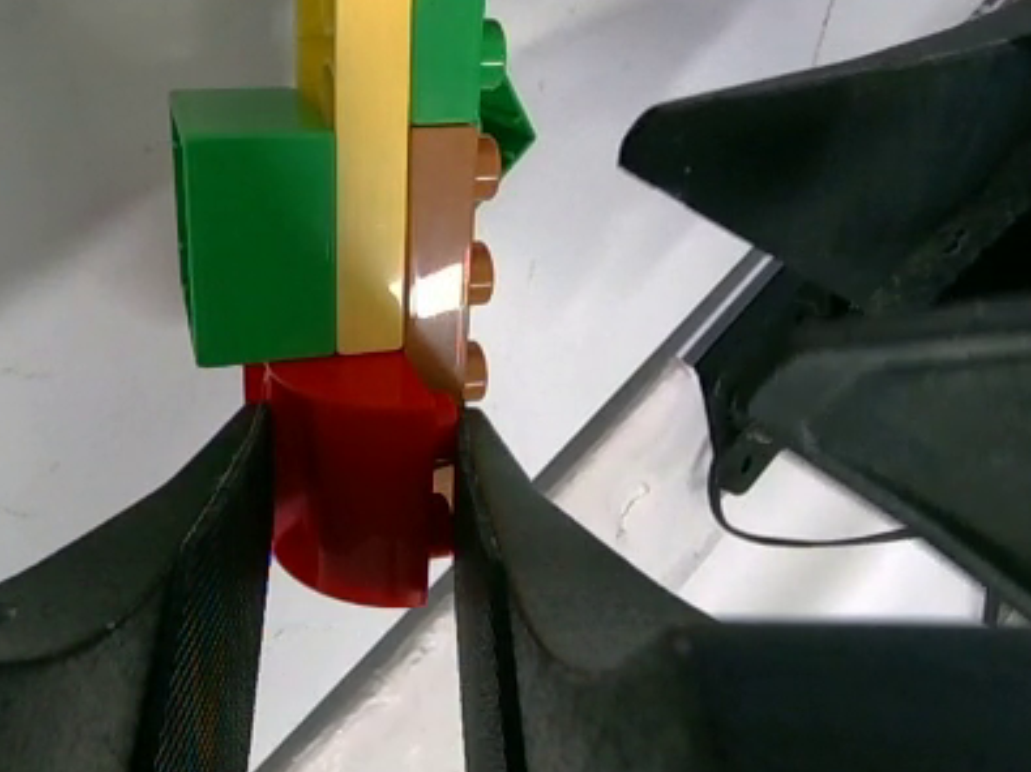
Q: Suppose the green brick located at 254,149 gets bumped rightward in the photo. Does that move it toward the centre?
A: yes
Q: Which side should I shove the green brick located at 254,149 from, right or left, so it slides out of the frame across the more distant side edge?
A: left
